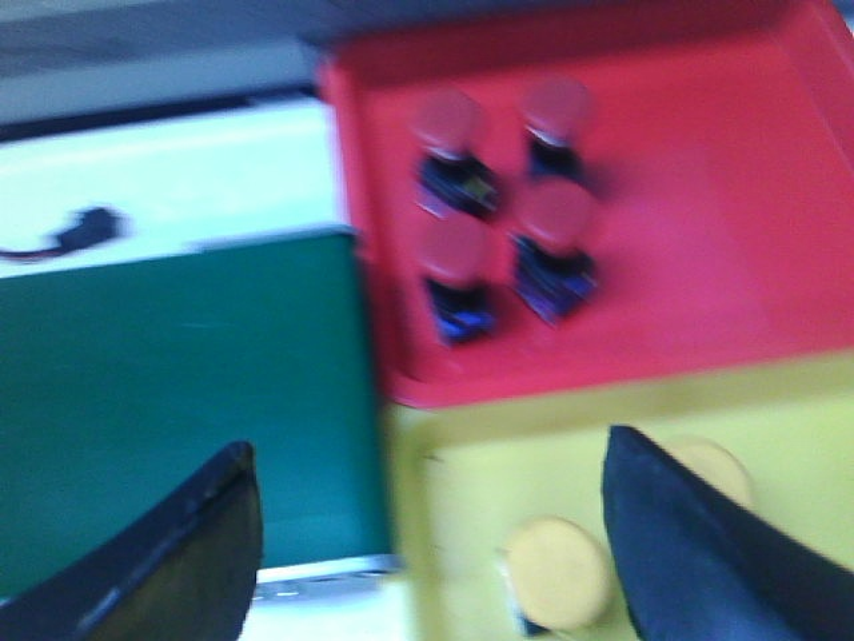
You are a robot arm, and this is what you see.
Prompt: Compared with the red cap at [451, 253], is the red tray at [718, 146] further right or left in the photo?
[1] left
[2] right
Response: [2]

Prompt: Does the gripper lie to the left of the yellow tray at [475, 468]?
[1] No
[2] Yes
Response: [2]

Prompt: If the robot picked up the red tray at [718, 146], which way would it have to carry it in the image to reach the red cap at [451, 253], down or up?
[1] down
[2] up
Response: [1]

